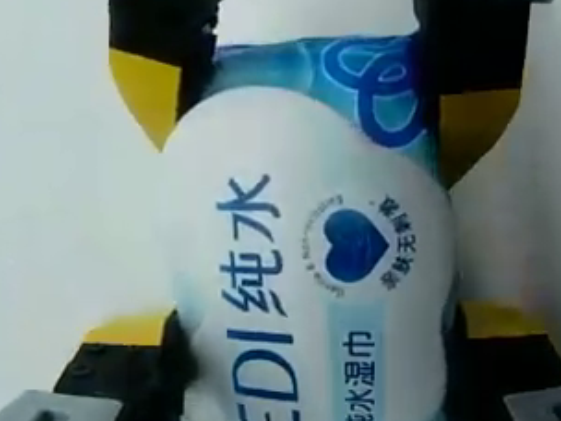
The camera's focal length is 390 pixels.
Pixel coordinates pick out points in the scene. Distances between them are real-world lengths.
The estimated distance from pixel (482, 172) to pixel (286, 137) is 13.0 cm.
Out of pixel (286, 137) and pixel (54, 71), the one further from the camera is pixel (54, 71).
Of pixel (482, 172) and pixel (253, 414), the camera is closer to pixel (253, 414).
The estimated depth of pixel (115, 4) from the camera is 7.4 cm.
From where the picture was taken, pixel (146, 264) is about 19.9 cm away.
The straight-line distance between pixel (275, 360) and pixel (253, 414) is 1.9 cm.
